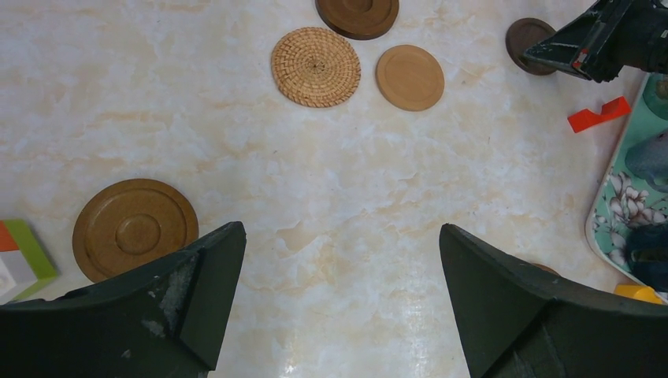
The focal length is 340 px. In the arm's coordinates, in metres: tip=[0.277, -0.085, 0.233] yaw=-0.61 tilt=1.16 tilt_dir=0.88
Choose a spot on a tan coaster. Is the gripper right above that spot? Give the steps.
Tan coaster: at (316, 71)
Spot straight below the gripper: (301, 265)
Error right in the picture ≈ 0.009 m
Error up in the picture ≈ 0.223 m
Picture right, in the arm's axes = (cos(yaw), sin(yaw)) = (cos(-0.61), sin(-0.61)) = (0.820, -0.573)
Picture up, in the arm's axes = (-sin(yaw), cos(yaw)) = (0.573, 0.820)
Move = error right × picture right + error up × picture up = 0.009 × (0.820, -0.573) + 0.223 × (0.573, 0.820) = (0.135, 0.178) m
Goal = tip + move = (0.277, -0.085) + (0.135, 0.178) = (0.412, 0.093) m
Distance to move = √(0.135² + 0.178²) = 0.223 m
Lined up (within 0.02 m)? 0.223 ≥ 0.02, so no
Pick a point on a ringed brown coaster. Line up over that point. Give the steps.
Ringed brown coaster: at (135, 224)
Spot straight below the gripper: (301, 265)
Error right in the picture ≈ -0.162 m
Error up in the picture ≈ 0.034 m
Picture right, in the arm's axes = (cos(yaw), sin(yaw)) = (cos(-0.61), sin(-0.61)) = (0.820, -0.573)
Picture up, in the arm's axes = (-sin(yaw), cos(yaw)) = (0.573, 0.820)
Move = error right × picture right + error up × picture up = -0.162 × (0.820, -0.573) + 0.034 × (0.573, 0.820) = (-0.113, 0.121) m
Goal = tip + move = (0.277, -0.085) + (-0.113, 0.121) = (0.164, 0.036) m
Distance to move = √((-0.113)² + 0.121²) = 0.166 m
Already lined up (within 0.02 m)? 0.166 ≥ 0.02, so no
